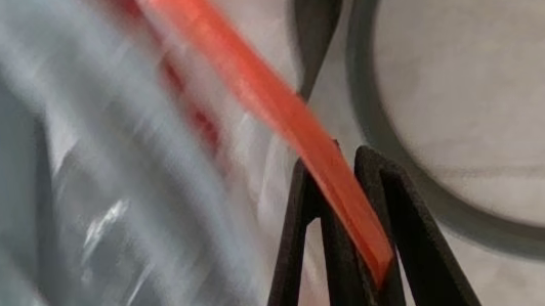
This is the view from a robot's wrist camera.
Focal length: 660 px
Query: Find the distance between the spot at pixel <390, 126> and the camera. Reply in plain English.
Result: 15.7 inches, roughly.
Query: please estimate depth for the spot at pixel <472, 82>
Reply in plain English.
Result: About 14.6 inches from the camera.
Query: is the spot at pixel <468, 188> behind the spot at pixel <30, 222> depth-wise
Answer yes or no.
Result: Yes
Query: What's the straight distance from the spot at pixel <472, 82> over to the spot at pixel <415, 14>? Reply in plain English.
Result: They're about 2.0 inches apart.
